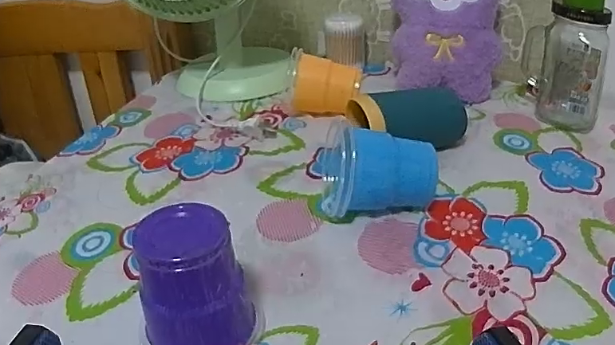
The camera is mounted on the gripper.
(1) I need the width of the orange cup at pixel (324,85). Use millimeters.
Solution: around 73 mm
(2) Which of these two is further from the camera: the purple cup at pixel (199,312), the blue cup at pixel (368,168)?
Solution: the blue cup
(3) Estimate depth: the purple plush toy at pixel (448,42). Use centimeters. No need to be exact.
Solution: around 53 cm
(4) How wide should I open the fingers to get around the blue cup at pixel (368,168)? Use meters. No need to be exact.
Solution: around 0.06 m
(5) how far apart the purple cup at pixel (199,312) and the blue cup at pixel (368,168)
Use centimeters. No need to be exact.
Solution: around 17 cm
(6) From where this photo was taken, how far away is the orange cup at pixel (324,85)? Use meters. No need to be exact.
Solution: around 0.52 m
